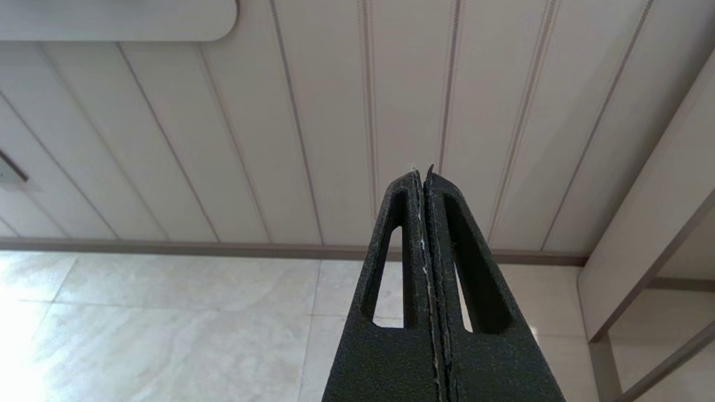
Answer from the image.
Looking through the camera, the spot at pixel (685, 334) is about 90.1 cm away.
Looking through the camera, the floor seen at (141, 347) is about 93.3 cm away.
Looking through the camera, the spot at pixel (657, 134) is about 69.6 cm away.
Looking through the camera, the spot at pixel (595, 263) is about 86.8 cm away.
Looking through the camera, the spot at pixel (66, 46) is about 65.5 cm away.
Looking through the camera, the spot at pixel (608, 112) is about 67.2 cm away.
